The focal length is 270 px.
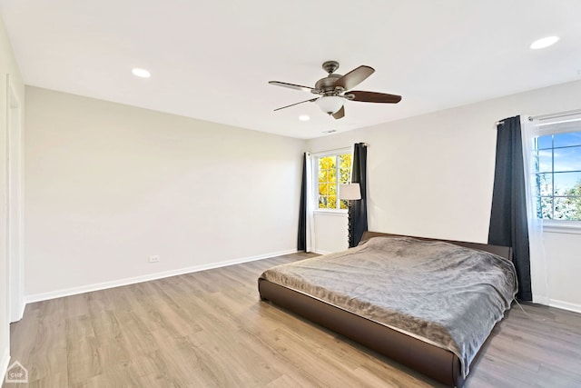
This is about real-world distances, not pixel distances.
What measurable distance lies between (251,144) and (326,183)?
6.22 feet

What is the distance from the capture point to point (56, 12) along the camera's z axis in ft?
6.32

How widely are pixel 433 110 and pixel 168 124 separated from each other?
162 inches

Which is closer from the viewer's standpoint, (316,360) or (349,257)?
(316,360)

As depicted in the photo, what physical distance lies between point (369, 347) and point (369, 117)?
11.1 feet

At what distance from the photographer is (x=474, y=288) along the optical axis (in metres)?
2.58

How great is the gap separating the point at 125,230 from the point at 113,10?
2.94 metres

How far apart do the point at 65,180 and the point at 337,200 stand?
4.56 metres

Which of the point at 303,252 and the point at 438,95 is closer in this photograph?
the point at 438,95

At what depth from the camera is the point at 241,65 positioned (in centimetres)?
265

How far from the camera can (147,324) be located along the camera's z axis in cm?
271

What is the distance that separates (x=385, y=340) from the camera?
2117mm

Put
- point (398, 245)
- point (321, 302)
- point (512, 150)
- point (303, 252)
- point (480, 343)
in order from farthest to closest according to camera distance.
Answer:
point (303, 252) > point (398, 245) > point (512, 150) > point (321, 302) > point (480, 343)

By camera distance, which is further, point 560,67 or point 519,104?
point 519,104

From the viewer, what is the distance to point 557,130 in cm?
322

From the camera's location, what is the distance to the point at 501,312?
2.66 metres

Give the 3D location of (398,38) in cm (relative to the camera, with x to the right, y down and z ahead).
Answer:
(88, -126, 218)

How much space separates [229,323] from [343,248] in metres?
3.19

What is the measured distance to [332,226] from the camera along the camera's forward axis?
5672 mm

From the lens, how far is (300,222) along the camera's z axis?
6.11 meters

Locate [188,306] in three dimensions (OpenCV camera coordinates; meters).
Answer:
(-1.20, 1.32, 3.15)

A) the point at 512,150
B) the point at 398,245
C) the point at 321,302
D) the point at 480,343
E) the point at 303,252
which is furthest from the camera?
the point at 303,252

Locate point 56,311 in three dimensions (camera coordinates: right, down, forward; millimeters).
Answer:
(-2614, 1309, 2998)
